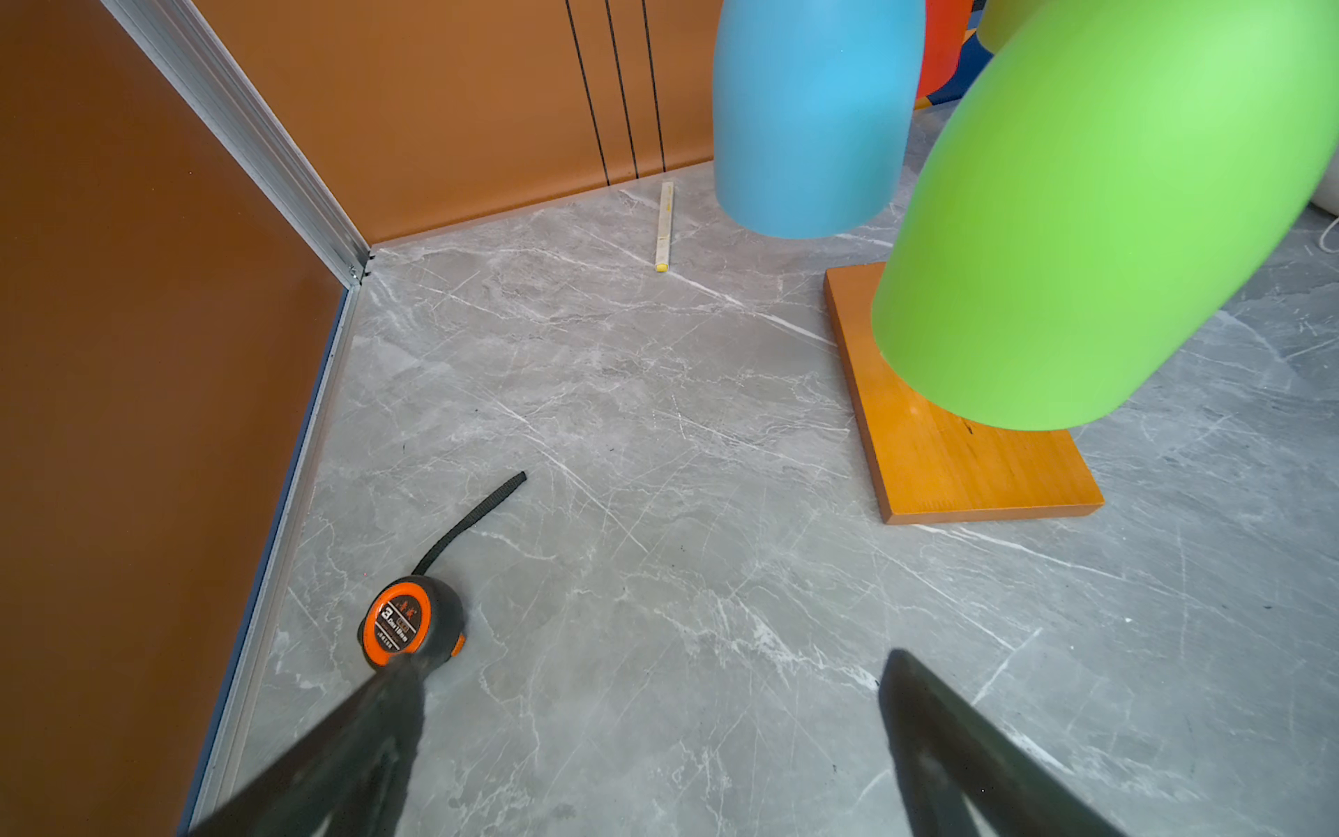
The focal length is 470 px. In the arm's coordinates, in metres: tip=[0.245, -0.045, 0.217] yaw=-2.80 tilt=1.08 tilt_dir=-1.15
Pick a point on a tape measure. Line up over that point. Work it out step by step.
Tape measure: at (415, 614)
Spot straight below the gripper: (703, 732)
Error right in the image ≈ -0.169 m
Error up in the image ≈ 0.059 m
Image right, in the arm's axes = (cos(yaw), sin(yaw)) = (cos(-2.80), sin(-2.80)) = (-0.942, -0.335)
Image up, in the arm's axes = (-sin(yaw), cos(yaw)) = (0.335, -0.942)
Move = error right × image right + error up × image up = -0.169 × (-0.942, -0.335) + 0.059 × (0.335, -0.942) = (0.179, 0.001) m
New position = tip + move = (0.245, -0.045) + (0.179, 0.001) = (0.424, -0.044) m
Distance to move = √(0.179² + 0.001²) = 0.179 m
Already lined up (within 0.02 m)? 0.179 ≥ 0.02, so no
